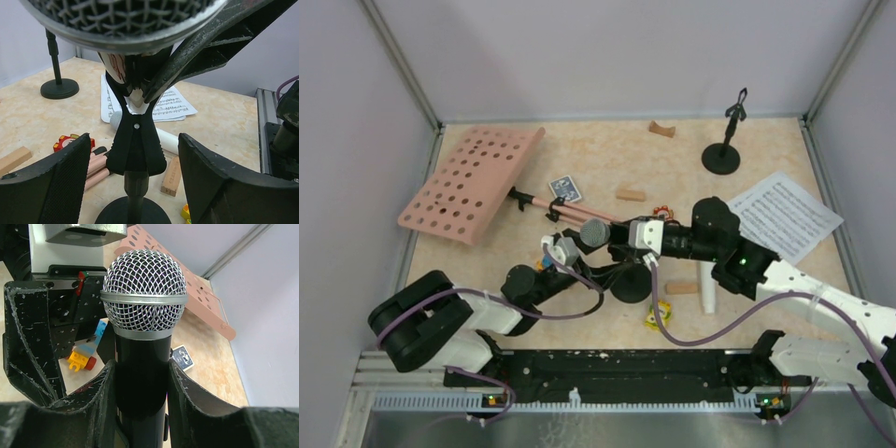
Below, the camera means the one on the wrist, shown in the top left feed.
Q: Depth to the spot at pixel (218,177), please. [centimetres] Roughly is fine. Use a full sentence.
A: The camera sees the spot at pixel (218,177) at a depth of 8 centimetres.
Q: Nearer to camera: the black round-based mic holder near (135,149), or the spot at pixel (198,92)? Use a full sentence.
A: Of the black round-based mic holder near (135,149) and the spot at pixel (198,92), the one in front from the camera's view is the black round-based mic holder near (135,149).
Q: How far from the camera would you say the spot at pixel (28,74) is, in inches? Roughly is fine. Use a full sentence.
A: The spot at pixel (28,74) is at a depth of 27 inches.
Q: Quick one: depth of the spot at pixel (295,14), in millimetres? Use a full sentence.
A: Looking through the camera, the spot at pixel (295,14) is about 568 millimetres away.
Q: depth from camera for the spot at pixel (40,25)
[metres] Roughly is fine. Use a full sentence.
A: Along the camera's viewing axis, the spot at pixel (40,25) is 0.68 metres out.
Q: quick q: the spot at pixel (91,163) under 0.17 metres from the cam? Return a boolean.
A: false
